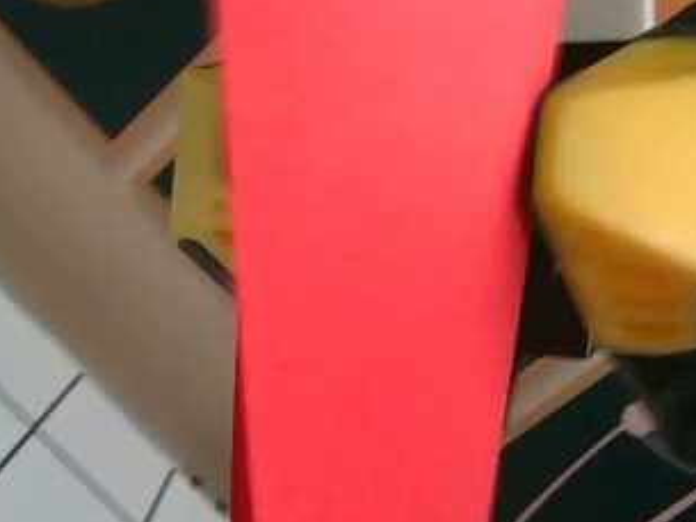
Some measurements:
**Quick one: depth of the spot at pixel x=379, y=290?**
12cm

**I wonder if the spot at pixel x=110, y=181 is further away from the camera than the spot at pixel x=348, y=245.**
Yep

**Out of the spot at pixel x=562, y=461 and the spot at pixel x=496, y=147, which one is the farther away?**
The spot at pixel x=562, y=461

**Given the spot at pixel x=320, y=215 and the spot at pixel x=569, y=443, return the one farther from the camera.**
The spot at pixel x=569, y=443

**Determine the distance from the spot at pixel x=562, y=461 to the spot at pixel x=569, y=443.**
2cm

